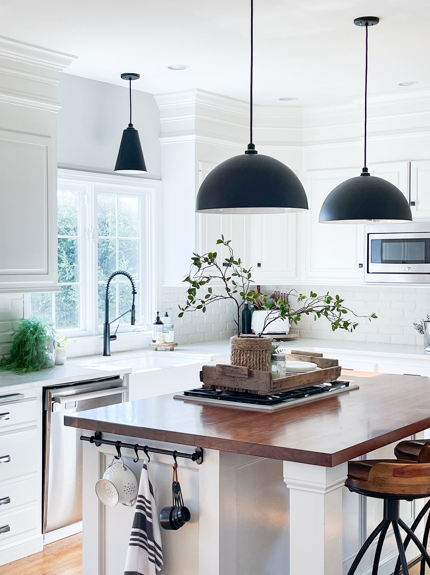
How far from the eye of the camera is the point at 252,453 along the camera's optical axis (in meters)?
2.13

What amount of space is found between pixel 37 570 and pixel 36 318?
1526 mm

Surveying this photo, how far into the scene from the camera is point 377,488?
7.81ft

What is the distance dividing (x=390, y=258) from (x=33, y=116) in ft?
8.92

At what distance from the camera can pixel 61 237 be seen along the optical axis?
4.52 m

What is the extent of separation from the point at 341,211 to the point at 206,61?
1.60m

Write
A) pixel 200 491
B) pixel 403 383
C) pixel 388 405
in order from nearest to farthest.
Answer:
pixel 200 491, pixel 388 405, pixel 403 383

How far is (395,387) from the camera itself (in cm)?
332

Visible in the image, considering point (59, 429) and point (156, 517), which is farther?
point (59, 429)

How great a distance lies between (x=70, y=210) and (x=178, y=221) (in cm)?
88

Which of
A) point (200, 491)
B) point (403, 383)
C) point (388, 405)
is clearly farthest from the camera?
point (403, 383)

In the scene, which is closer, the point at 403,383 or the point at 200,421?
the point at 200,421

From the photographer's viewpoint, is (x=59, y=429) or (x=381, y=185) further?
(x=59, y=429)

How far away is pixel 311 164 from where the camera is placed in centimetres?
544

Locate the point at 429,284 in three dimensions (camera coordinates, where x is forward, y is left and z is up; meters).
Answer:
(4.80, -1.54, 0.02)

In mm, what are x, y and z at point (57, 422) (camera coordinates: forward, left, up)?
(3682, 869, -748)

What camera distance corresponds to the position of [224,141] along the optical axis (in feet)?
17.1

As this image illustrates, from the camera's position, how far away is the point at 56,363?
4145mm

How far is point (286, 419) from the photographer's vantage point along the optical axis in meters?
2.54

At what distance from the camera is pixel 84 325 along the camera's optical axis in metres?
4.70

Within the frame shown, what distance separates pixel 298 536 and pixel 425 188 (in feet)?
11.0

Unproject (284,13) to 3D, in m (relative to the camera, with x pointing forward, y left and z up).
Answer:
(3.28, -0.34, 1.35)

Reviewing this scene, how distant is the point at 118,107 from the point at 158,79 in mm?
396
